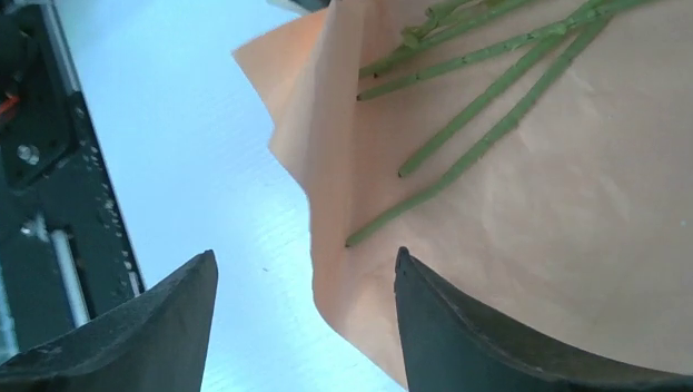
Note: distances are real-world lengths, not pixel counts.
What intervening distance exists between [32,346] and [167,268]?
0.13 m

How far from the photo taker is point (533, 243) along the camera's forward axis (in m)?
0.21

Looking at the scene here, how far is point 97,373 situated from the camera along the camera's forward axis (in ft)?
0.21

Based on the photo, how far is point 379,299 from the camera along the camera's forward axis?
230mm

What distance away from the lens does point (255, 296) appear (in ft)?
0.84

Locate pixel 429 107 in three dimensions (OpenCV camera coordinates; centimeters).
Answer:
(3.9, -4.2, 23.4)

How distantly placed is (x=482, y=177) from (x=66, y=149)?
0.27 metres

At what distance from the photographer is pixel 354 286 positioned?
236mm

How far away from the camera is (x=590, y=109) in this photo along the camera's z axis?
20.7cm

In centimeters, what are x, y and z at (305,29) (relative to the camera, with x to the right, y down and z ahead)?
(-1.6, -6.5, 18.7)

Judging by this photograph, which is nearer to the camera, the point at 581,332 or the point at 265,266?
the point at 581,332

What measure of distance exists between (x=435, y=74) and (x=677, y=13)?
0.10 meters

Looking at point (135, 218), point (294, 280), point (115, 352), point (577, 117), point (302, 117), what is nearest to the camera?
point (115, 352)

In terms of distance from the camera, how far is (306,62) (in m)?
0.19

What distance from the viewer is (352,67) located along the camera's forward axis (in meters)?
0.21

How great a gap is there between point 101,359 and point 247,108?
0.22m

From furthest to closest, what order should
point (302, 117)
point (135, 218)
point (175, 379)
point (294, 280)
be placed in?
point (135, 218), point (294, 280), point (302, 117), point (175, 379)

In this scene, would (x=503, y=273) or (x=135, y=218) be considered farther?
(x=135, y=218)

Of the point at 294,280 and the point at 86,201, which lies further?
the point at 86,201

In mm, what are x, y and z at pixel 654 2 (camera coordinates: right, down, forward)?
(124, -78, 204)

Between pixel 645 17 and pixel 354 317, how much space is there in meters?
0.18

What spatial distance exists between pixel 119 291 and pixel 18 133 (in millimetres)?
153

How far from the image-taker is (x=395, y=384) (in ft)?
0.73
